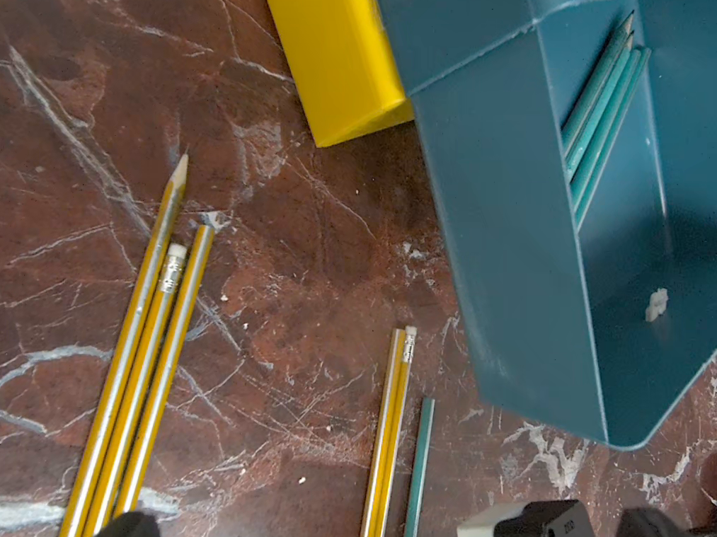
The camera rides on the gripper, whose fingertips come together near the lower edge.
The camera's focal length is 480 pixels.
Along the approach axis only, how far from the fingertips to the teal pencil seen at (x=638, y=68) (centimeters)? 22.3 cm.
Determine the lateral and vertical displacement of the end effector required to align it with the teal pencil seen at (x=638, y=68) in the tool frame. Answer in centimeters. Right by 14.1 cm; up by 6.0 cm.
